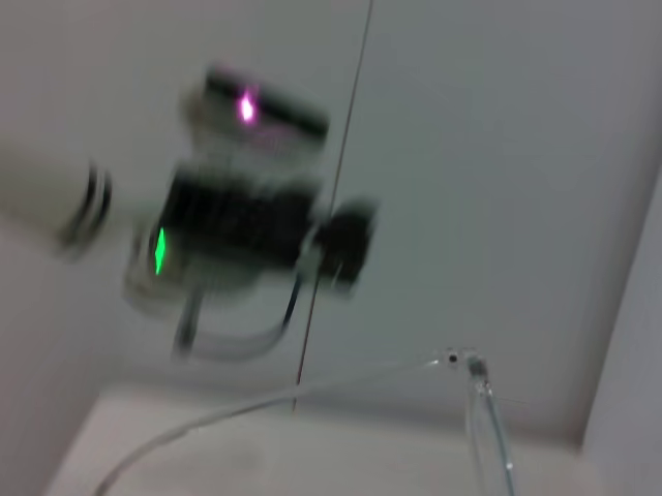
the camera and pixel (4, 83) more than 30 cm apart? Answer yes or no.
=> Yes
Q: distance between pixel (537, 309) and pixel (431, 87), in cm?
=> 25.7 cm
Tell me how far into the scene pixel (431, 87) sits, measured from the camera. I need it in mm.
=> 584 mm
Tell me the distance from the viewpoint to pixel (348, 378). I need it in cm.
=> 66.7 cm
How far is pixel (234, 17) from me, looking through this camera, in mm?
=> 550 mm
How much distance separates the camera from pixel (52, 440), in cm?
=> 65.8 cm
